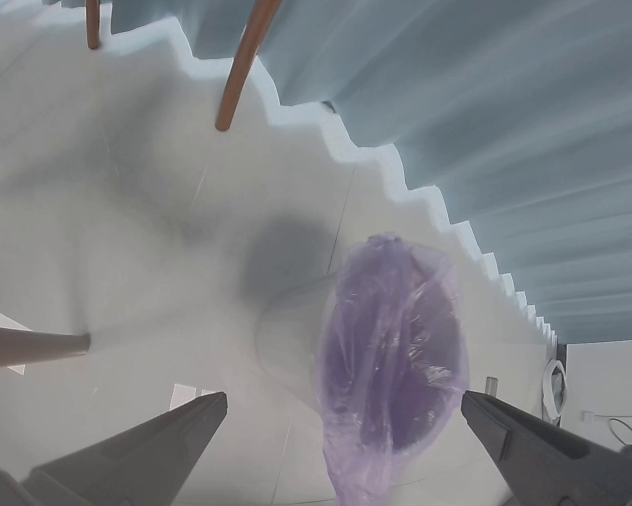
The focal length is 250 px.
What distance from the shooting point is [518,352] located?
35.02 inches

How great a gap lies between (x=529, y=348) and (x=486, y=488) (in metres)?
0.725

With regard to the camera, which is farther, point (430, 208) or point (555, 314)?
point (555, 314)

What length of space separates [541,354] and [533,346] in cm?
19.1

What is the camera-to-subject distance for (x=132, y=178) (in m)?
0.350

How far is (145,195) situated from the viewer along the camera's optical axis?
0.357 metres

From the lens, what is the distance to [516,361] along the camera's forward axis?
0.862 meters

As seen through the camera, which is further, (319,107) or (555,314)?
(555,314)

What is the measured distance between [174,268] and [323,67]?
448mm

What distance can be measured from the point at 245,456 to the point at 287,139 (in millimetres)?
623

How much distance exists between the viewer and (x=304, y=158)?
1.758ft

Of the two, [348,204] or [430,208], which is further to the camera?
[430,208]

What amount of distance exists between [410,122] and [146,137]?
1.686 feet

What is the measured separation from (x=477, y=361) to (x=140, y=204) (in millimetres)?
998

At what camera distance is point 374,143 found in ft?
1.936

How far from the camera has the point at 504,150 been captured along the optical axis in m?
0.461

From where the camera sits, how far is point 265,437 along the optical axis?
0.378 meters

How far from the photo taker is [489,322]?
789 mm

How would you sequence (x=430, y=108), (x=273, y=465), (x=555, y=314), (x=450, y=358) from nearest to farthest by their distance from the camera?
(x=450, y=358)
(x=273, y=465)
(x=430, y=108)
(x=555, y=314)

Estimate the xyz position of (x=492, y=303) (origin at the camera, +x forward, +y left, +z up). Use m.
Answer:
(0.826, -0.683, -0.187)

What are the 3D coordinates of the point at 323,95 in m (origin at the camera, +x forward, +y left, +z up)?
(0.500, -0.012, 0.341)

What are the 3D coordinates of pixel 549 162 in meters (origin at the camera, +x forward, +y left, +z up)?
(0.458, -0.573, 0.243)

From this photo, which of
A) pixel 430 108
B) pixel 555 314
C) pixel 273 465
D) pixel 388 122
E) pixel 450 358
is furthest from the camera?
pixel 555 314
